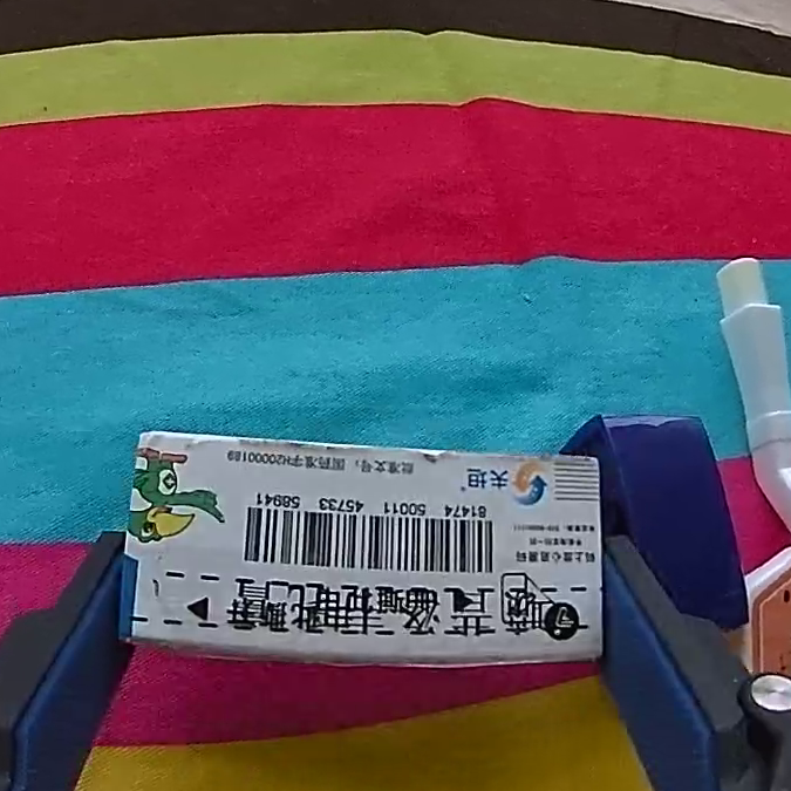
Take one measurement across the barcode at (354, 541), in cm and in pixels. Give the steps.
Actual span ≈ 3.7 cm
Edge pixels: (244, 534), (494, 550)
Span in the image = √((494 − 244)² + (550 − 534)²) = 251 px
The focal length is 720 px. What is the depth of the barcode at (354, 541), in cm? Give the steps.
Depth = focal length × actual span ÷ span in the image = 720 × 3.7 ÷ 251 = 10.6 cm
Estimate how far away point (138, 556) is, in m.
0.10
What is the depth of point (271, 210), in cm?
19.2
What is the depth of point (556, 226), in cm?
20.2
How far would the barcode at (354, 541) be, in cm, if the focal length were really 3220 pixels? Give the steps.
Depth = focal length × actual span ÷ span in the image = 3220 × 3.7 ÷ 251 = 47.5 cm
